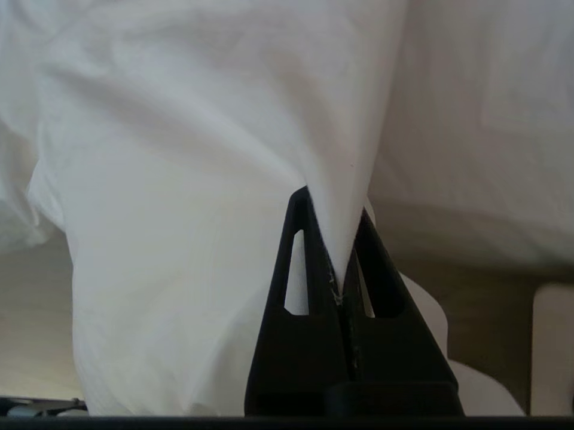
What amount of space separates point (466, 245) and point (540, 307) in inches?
3.55

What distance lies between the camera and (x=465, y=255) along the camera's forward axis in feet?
1.287

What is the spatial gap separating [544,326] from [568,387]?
55mm

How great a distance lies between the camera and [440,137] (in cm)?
37.1

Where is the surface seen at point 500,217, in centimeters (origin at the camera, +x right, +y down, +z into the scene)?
(21.0, 0.3, 37.2)

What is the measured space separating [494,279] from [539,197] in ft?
0.305

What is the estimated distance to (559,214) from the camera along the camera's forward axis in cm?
35.6

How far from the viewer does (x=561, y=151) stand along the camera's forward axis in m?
0.341

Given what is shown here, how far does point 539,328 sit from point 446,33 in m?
0.296

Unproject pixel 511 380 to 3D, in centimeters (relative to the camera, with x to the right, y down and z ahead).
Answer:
(22.3, 16.4, 37.3)

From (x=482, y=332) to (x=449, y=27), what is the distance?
30.3cm

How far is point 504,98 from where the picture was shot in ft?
1.170

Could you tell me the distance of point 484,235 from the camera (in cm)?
38.1

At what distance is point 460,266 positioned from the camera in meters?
0.397

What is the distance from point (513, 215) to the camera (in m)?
0.368

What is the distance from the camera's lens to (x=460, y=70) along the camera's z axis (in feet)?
1.193

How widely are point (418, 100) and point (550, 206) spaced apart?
0.161 metres

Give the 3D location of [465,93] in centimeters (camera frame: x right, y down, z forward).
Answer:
(17.2, -11.7, 36.5)
